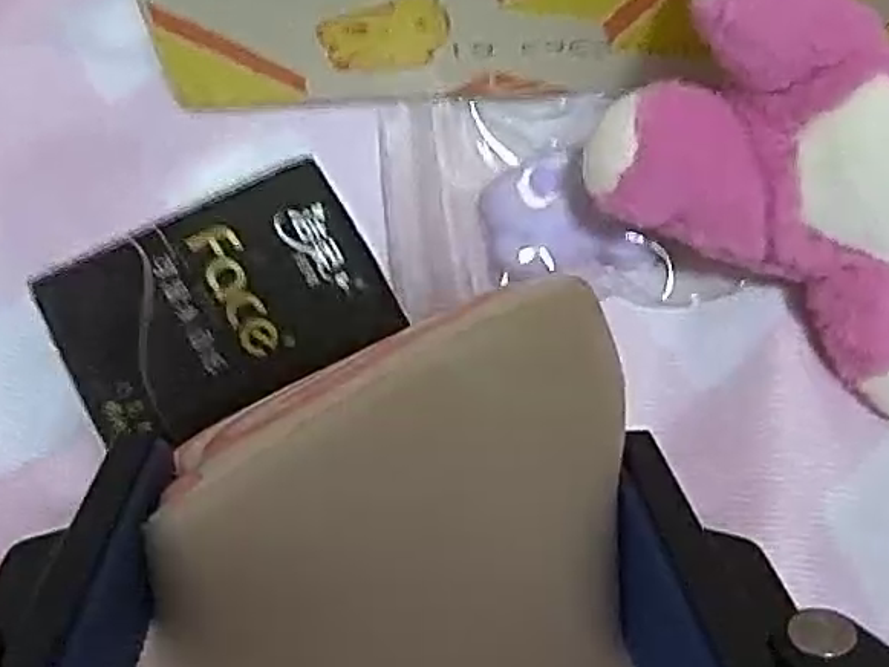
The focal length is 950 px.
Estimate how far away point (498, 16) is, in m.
0.189
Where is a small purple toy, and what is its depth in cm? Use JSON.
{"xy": [534, 205], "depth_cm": 20.5}
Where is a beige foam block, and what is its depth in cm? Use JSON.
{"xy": [400, 557], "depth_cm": 9.8}
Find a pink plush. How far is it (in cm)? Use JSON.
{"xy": [857, 191], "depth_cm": 16.1}
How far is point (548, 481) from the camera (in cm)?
10.2
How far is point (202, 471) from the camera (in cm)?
10.4
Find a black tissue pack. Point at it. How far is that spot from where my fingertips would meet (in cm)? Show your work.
Where the fingertips would meet: pixel (383, 456), depth ≈ 13.1 cm
Black tissue pack: pixel (222, 277), depth ≈ 17.9 cm
Forward = object depth - fingertip depth = 17.9 - 13.1 = 4.8 cm
Right of the fingertips ≈ -3.1 cm
Down from the fingertips ≈ -2.2 cm
Straight-line distance = sqrt(forward^2 + right^2 + down^2) = sqrt(4.8^2 + (-3.1)^2 + (-2.2)^2) = 6.1 cm
